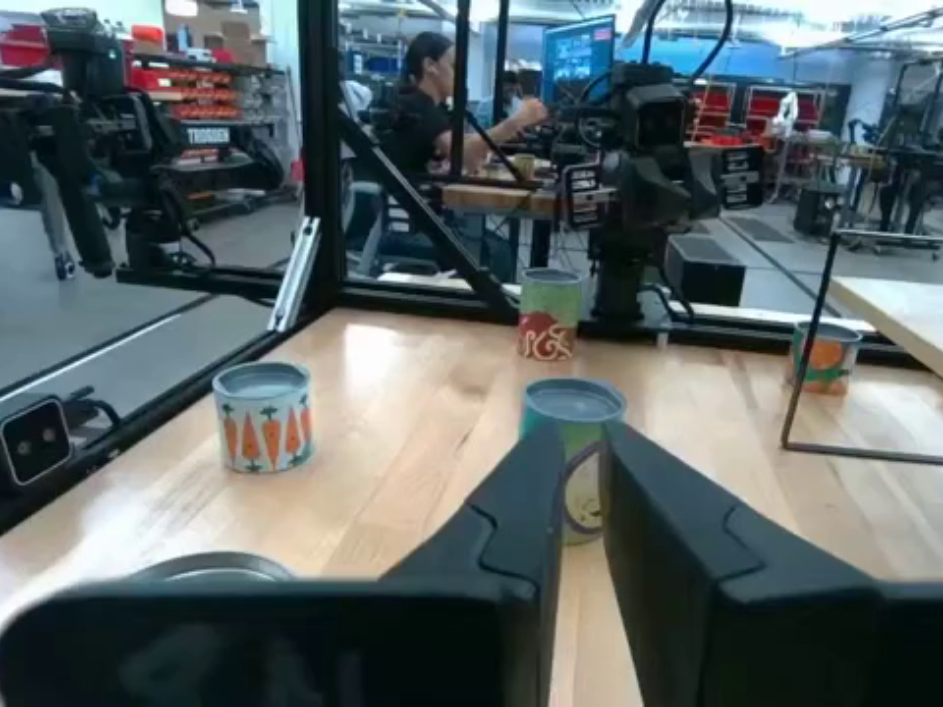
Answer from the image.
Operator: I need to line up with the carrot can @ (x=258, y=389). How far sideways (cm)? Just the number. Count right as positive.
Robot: -19.6
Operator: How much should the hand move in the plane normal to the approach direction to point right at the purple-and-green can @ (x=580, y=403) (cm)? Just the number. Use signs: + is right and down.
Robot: (2.3, 11.1)
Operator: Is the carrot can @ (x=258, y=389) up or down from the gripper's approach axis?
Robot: down
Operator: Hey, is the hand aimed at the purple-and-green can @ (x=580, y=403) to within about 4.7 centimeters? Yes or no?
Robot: no
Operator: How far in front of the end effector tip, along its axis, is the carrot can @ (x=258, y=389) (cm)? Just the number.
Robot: 30.6
